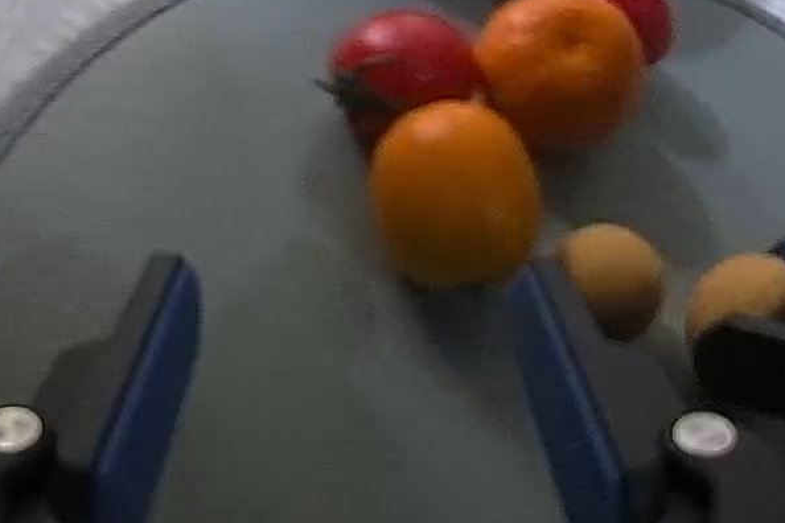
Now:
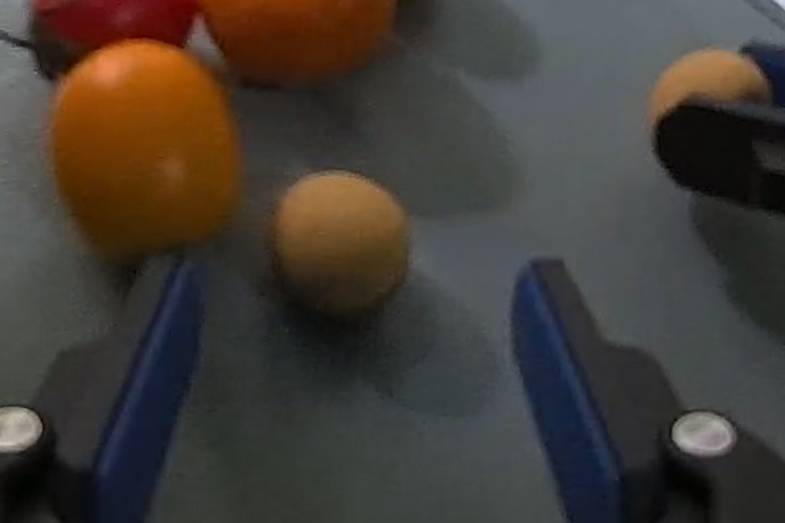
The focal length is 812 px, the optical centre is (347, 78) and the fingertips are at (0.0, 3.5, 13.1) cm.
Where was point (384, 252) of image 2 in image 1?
[648, 296]
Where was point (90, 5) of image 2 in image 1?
[405, 65]
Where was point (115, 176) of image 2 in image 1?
[443, 218]
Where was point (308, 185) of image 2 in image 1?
[585, 234]
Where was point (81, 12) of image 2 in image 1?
[396, 70]
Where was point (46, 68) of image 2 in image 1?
[351, 115]
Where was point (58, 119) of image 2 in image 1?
[383, 164]
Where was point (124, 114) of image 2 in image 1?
[450, 165]
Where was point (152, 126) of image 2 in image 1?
[477, 177]
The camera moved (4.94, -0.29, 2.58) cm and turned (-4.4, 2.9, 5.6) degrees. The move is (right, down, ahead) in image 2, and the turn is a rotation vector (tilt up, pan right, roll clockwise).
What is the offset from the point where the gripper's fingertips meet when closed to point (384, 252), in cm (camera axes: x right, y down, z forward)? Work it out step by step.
Same point in image 1: (648, 296)
Lens distortion: too large to triangulate
Depth by eye ~ 13.0 cm
Right of the camera = (x - centre x) * depth / focal length = (384 - 347) * 13.0 / 812 = 0.6 cm
Down from the camera = (y - centre y) * depth / focal length = (252 - 78) * 13.0 / 812 = 2.8 cm
Offset = (right, down, depth) - fingertips = (0.6, 2.8, 13.0) - (0.0, 3.5, 13.1) = (0.6, -0.7, -0.1) cm
Is that point where the fingertips would close? yes
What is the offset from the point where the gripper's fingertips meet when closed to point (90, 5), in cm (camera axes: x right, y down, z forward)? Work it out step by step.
Same point in image 1: (405, 65)
Lens distortion: small
Corrected for the turn = (405, 65) rotated by (4.4, -2.9, -5.6) degrees = (359, -1)
Disparity in x = 359 - 90 = 269 px
Pixels from centre = 359 - 347 = 12 px
Depth = (focal length * move right - pixels from centre * move ahead) / disparity = (812 * 4.94 - 12 * 2.58) / 269 = (4011.28 - 30.96) / 269 = 3980.32 / 269 = 14.8 cm
Right of the camera ~ -4.9 cm
Down from the camera ~ -1.4 cm
Offset = (right, down, depth) - fingertips = (-4.9, -1.4, 14.8) - (0.0, 3.5, 13.1) = (-4.9, -4.9, 1.7) cm
Is that point where the fingertips would close? no
